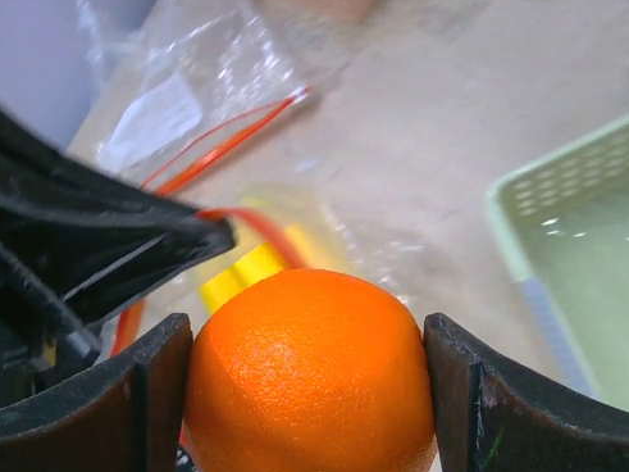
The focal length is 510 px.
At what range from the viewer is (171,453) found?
0.372 feet

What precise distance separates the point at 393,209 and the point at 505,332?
13.4 centimetres

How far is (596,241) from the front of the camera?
352 mm

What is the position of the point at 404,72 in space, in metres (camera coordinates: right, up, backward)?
(0.080, 0.145, -0.459)

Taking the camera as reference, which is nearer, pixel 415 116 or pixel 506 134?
pixel 506 134

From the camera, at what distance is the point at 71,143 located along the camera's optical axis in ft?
2.113

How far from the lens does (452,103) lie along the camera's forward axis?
0.431 metres

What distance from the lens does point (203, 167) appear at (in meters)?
0.512

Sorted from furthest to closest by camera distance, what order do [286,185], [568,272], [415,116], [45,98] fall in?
[45,98] → [286,185] → [415,116] → [568,272]

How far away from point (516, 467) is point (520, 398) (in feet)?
0.038

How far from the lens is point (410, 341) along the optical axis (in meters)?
0.130

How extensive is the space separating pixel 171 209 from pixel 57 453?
0.164 meters

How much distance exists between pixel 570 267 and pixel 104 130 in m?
0.468

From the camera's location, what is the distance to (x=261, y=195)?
490 mm

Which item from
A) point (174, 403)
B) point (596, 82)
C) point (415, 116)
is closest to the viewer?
point (174, 403)

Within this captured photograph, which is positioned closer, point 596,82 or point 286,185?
point 596,82

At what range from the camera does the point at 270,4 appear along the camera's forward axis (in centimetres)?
54.9

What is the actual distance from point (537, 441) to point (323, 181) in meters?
0.405

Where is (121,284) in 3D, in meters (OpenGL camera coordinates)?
(-0.087, -0.022, -0.225)

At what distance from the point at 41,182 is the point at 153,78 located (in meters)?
0.368

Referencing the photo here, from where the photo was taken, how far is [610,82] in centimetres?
38.0

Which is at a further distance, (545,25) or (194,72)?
(194,72)

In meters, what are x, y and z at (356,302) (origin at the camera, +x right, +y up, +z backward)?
(0.011, -0.017, -0.131)
